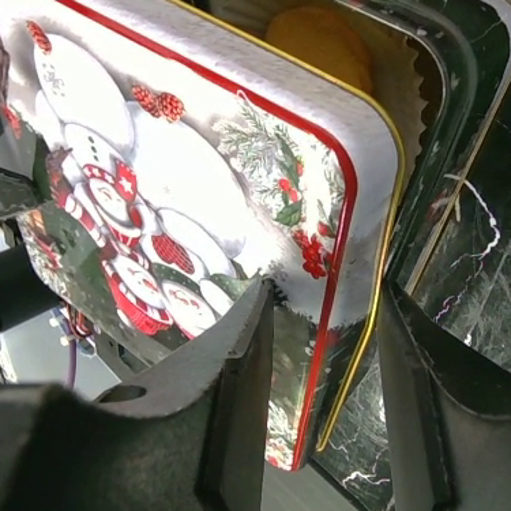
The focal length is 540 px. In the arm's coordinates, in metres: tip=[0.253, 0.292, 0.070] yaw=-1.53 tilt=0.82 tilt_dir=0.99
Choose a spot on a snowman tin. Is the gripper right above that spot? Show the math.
Snowman tin: at (205, 164)
Spot straight below the gripper: (326, 290)
Gap right in the image ~ -0.025 m
Gap up in the image ~ 0.036 m
Image right, in the arm's axes = (cos(yaw), sin(yaw)) = (cos(-1.53), sin(-1.53)) = (0.041, -0.999)
Image up, in the arm's axes = (-sin(yaw), cos(yaw)) = (0.999, 0.041)
Move = gap right * image right + gap up * image up = -0.025 * (0.041, -0.999) + 0.036 * (0.999, 0.041) = (0.035, 0.026) m
New position = tip + move = (0.253, 0.292) + (0.035, 0.026) = (0.288, 0.318) m
Length of the move = sqrt(0.035**2 + 0.026**2) = 0.044 m
Lined up (within 0.02 m)? 0.044 >= 0.02, so no
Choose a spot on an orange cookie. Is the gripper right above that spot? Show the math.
Orange cookie: at (314, 34)
Spot straight below the gripper: (326, 290)
Gap right in the image ~ -0.020 m
Gap up in the image ~ 0.065 m
Image right, in the arm's axes = (cos(yaw), sin(yaw)) = (cos(-1.53), sin(-1.53)) = (0.041, -0.999)
Image up, in the arm's axes = (-sin(yaw), cos(yaw)) = (0.999, 0.041)
Move = gap right * image right + gap up * image up = -0.020 * (0.041, -0.999) + 0.065 * (0.999, 0.041) = (0.064, 0.023) m
New position = tip + move = (0.253, 0.292) + (0.064, 0.023) = (0.317, 0.315) m
Length of the move = sqrt(0.064**2 + 0.023**2) = 0.068 m
Lined up (within 0.02 m)? 0.068 >= 0.02, so no
